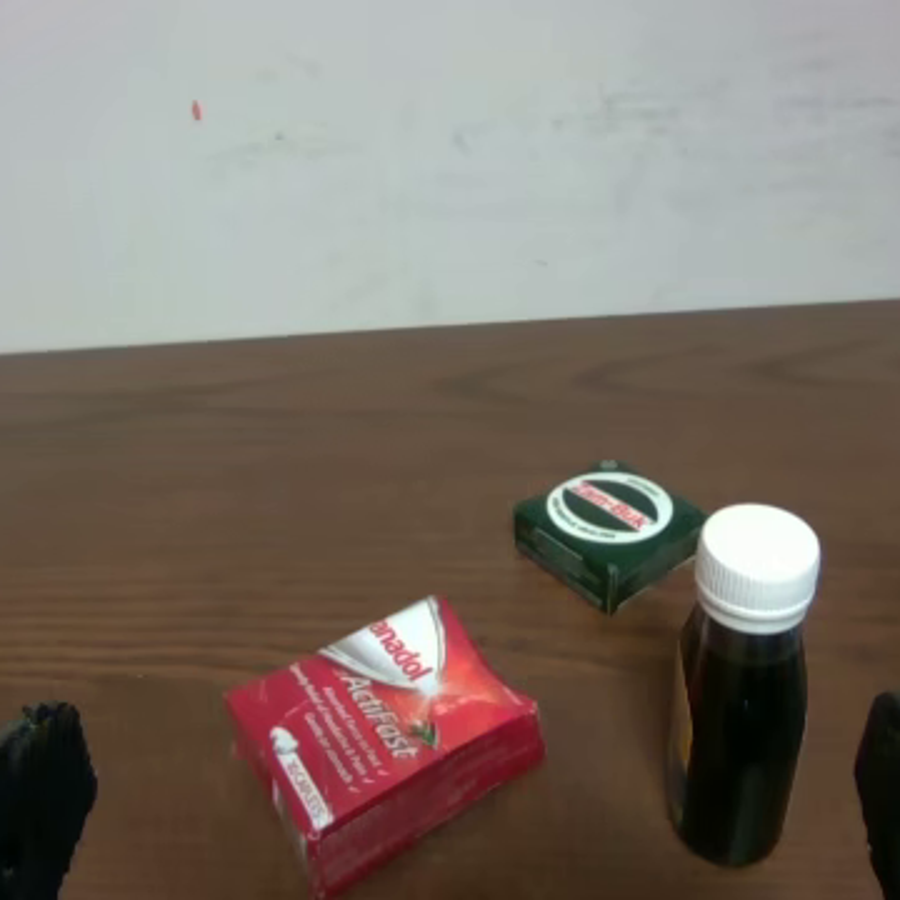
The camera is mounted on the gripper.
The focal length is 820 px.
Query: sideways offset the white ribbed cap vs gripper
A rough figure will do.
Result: Roughly 3 inches to the right for the white ribbed cap.
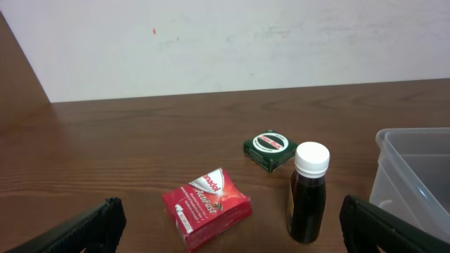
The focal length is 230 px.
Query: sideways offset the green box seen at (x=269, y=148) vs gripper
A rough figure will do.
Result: Roughly 3 inches to the right for the green box seen at (x=269, y=148).
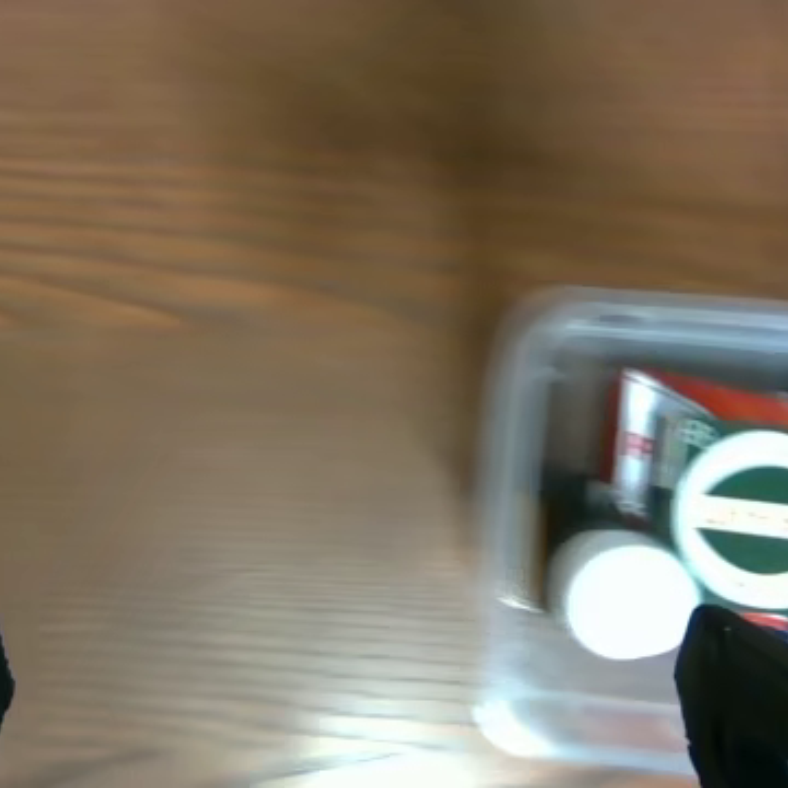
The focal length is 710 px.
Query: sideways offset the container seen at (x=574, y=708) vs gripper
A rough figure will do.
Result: Roughly 4 inches to the right for the container.
